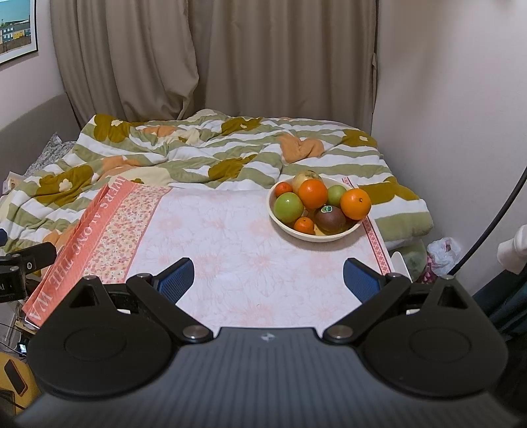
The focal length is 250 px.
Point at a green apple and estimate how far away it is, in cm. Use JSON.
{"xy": [288, 210], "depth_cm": 43.8}
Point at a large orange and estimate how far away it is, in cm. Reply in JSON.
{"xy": [355, 202], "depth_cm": 42.1}
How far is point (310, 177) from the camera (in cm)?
49.8
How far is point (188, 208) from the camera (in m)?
0.526
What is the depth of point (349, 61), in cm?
130.6
